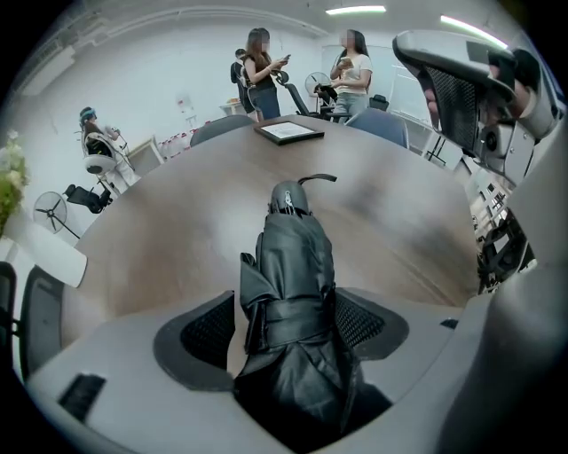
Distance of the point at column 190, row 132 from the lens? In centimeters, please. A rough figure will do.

170 cm

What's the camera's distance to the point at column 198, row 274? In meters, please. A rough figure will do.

0.13 m

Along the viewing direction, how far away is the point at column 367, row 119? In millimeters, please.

629 mm

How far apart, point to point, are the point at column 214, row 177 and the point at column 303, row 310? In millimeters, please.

266 mm

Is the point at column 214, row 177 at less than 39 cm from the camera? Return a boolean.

true

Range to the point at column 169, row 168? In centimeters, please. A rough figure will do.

31 cm

